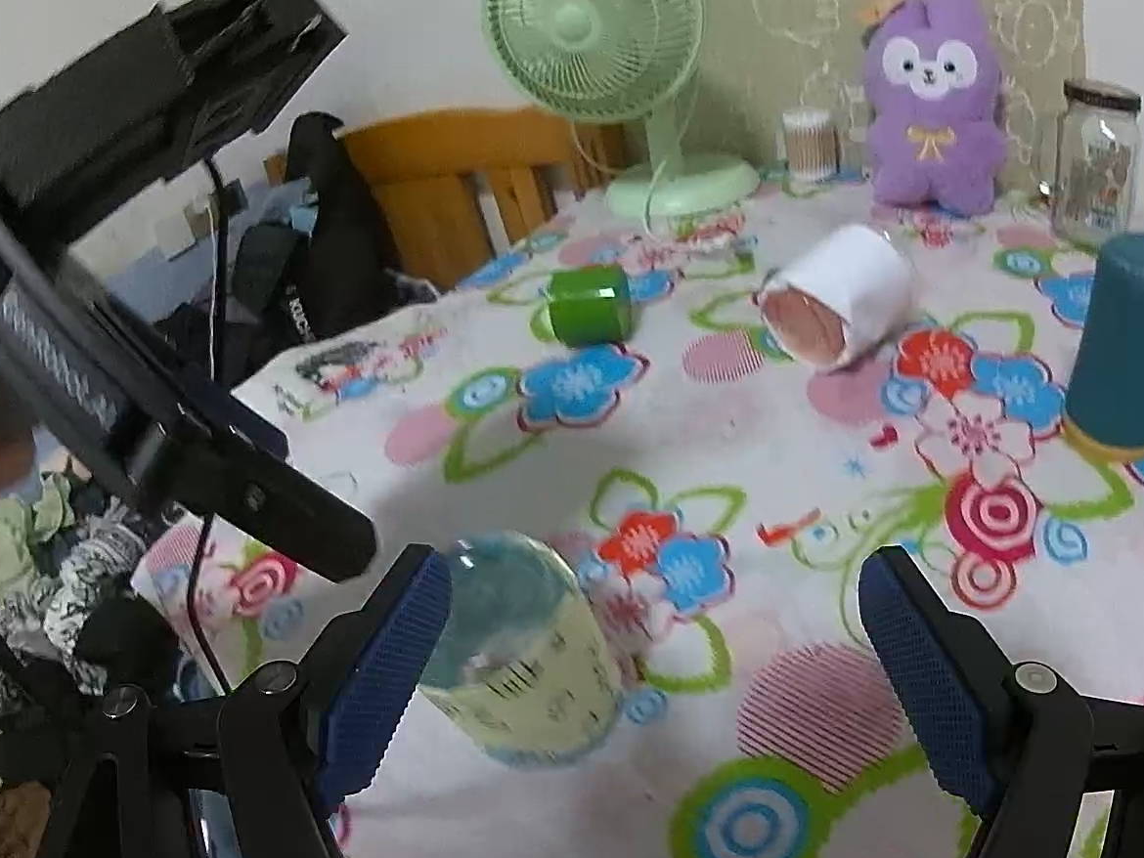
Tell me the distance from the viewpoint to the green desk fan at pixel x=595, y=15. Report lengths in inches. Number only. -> 17.4
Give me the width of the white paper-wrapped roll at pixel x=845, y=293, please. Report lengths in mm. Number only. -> 66
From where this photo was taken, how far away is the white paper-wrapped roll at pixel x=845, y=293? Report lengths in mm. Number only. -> 315
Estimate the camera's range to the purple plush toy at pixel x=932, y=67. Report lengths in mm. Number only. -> 450
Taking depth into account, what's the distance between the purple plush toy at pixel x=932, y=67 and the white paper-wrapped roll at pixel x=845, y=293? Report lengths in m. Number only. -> 0.315
